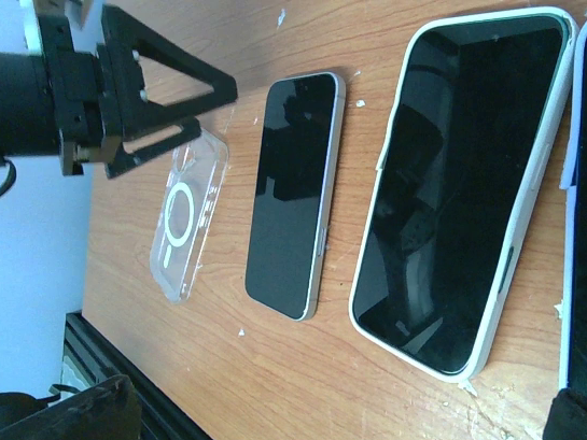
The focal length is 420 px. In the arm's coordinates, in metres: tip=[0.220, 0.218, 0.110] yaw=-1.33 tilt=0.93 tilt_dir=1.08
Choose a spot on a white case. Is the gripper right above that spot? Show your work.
White case: pixel (463, 194)
Spot straight below the gripper: (527, 351)
Gap right in the picture ≈ -0.018 m
Gap up in the picture ≈ 0.064 m
Picture right, in the arm's axes = (cos(yaw), sin(yaw)) = (cos(-1.33), sin(-1.33)) = (0.238, -0.971)
Picture up, in the arm's axes = (-sin(yaw), cos(yaw)) = (0.971, 0.238)
Move = gap right × picture right + gap up × picture up = -0.018 × (0.238, -0.971) + 0.064 × (0.971, 0.238) = (0.058, 0.033) m
New position = tip + move = (0.220, 0.218) + (0.058, 0.033) = (0.278, 0.251) m
Length of the move = √(0.058² + 0.033²) = 0.067 m
Lined up (within 0.02 m)? 0.067 ≥ 0.02, so no
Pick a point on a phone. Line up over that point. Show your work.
Phone: pixel (296, 194)
Spot straight below the gripper: (527, 351)
Gap right in the picture ≈ -0.131 m
Gap up in the picture ≈ 0.084 m
Picture right, in the arm's axes = (cos(yaw), sin(yaw)) = (cos(-1.33), sin(-1.33)) = (0.238, -0.971)
Picture up, in the arm's axes = (-sin(yaw), cos(yaw)) = (0.971, 0.238)
Move = gap right × picture right + gap up × picture up = -0.131 × (0.238, -0.971) + 0.084 × (0.971, 0.238) = (0.050, 0.147) m
New position = tip + move = (0.220, 0.218) + (0.050, 0.147) = (0.270, 0.365) m
Length of the move = √(0.050² + 0.147²) = 0.155 m
Already lined up (within 0.02 m)? 0.155 ≥ 0.02, so no
